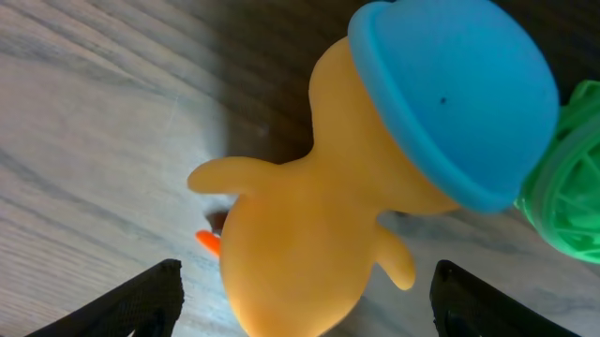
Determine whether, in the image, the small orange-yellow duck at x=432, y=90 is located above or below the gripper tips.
Above.

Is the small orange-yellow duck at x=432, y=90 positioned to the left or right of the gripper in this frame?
Right.

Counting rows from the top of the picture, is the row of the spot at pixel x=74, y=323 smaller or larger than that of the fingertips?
Larger.

